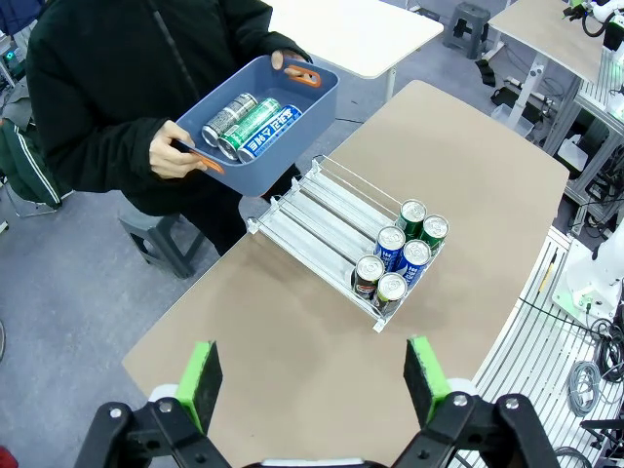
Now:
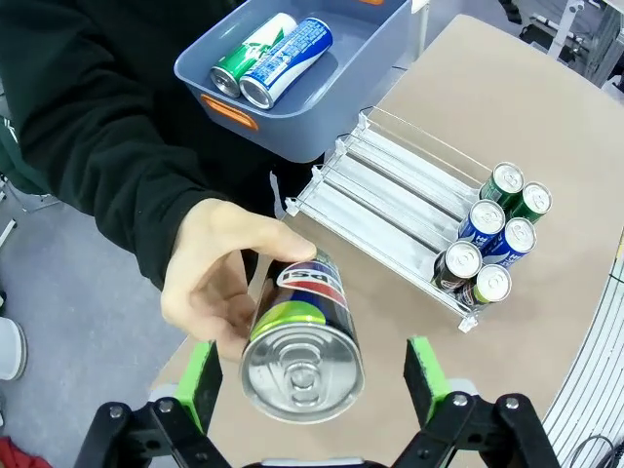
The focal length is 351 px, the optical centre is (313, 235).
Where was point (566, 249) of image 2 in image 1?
[476, 274]
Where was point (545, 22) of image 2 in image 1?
[518, 85]
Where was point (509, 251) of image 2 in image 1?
[407, 264]
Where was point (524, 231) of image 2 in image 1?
[419, 249]
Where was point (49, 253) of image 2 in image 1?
[36, 258]
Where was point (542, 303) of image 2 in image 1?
[449, 316]
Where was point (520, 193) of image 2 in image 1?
[421, 222]
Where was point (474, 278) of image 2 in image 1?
[376, 282]
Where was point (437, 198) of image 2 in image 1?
[365, 228]
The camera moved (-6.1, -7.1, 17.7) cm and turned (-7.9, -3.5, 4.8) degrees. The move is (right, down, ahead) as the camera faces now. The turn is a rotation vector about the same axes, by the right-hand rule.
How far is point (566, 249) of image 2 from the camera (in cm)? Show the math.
In image 1: (476, 274)
Lens distortion: too large to triangulate
Depth by eye ≈ 54.0 cm
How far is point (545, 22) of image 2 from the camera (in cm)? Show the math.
In image 1: (518, 85)
Lens distortion: too large to triangulate
Depth by eye ≈ 187.1 cm
